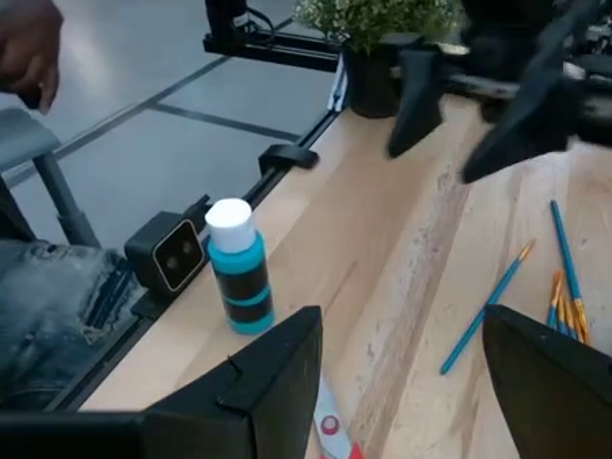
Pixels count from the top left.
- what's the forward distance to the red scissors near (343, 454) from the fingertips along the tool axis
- 9.7cm
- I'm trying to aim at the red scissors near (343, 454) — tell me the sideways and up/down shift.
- Left: 1.9cm and down: 14.5cm
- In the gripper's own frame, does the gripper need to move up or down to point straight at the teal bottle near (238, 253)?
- Down
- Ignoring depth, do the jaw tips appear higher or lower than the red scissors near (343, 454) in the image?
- Higher
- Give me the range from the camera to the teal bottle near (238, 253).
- 26.6cm
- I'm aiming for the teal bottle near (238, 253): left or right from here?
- Left
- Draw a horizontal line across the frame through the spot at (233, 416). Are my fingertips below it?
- No
